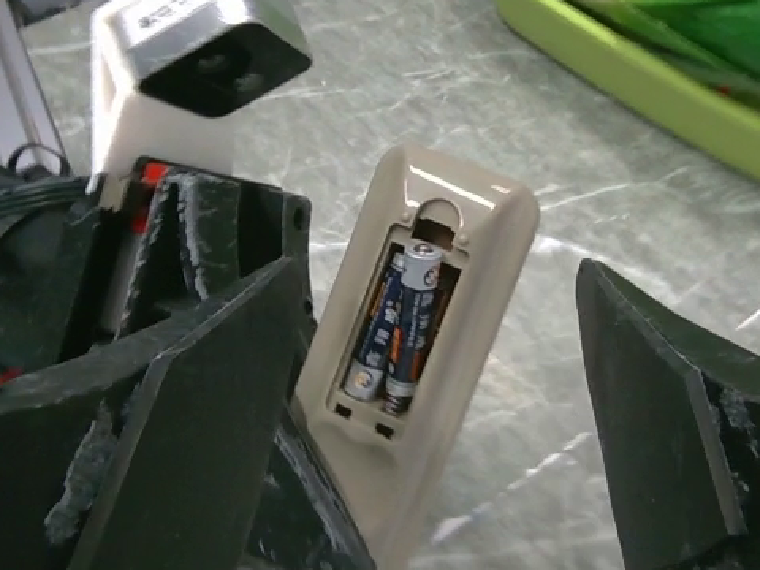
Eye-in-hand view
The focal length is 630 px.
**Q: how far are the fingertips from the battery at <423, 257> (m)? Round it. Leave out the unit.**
0.02

